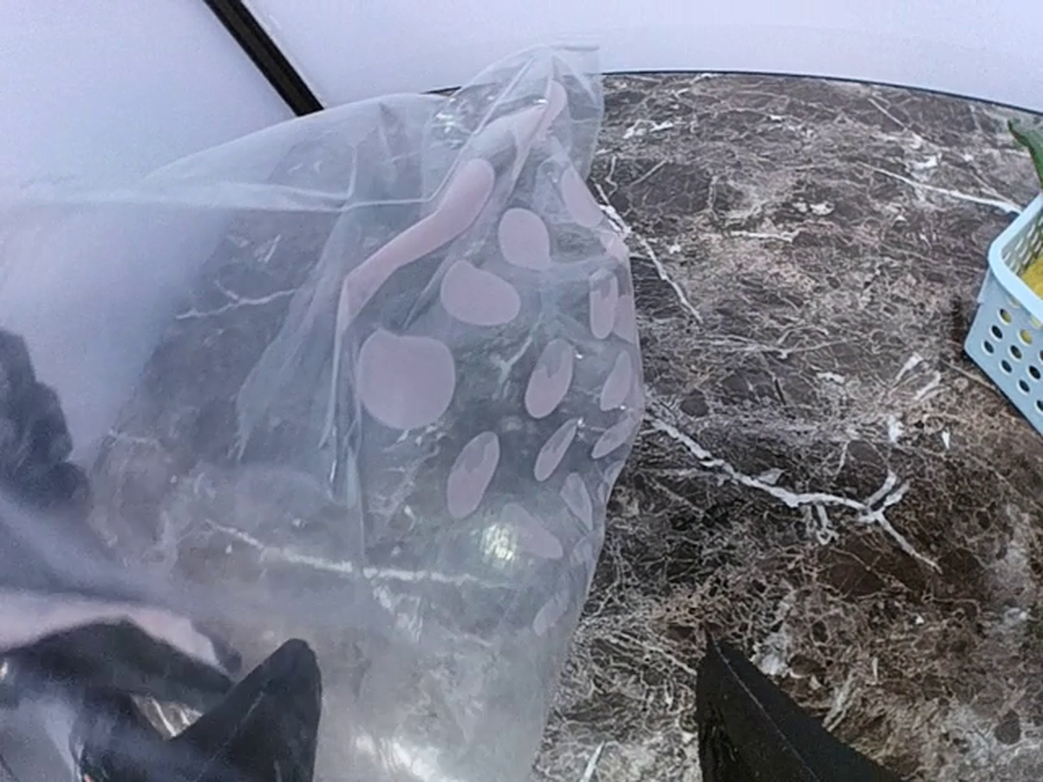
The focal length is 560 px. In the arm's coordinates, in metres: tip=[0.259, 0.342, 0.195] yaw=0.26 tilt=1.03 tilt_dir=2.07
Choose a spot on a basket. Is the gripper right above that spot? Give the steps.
Basket: at (990, 346)
Where the gripper would land: (647, 679)
Gap right in the picture ≈ 0.211 m
Gap up in the picture ≈ 0.128 m
Picture right, in the arm's axes = (cos(yaw), sin(yaw)) = (cos(0.26), sin(0.26)) = (0.966, 0.257)
Picture up, in the arm's axes = (-sin(yaw), cos(yaw)) = (-0.257, 0.966)
Move = gap right × picture right + gap up × picture up = 0.211 × (0.966, 0.257) + 0.128 × (-0.257, 0.966) = (0.171, 0.178) m
New position = tip + move = (0.259, 0.342) + (0.171, 0.178) = (0.430, 0.520) m
Distance to move = √(0.171² + 0.178²) = 0.247 m
Lined up (within 0.02 m)? 0.247 ≥ 0.02, so no
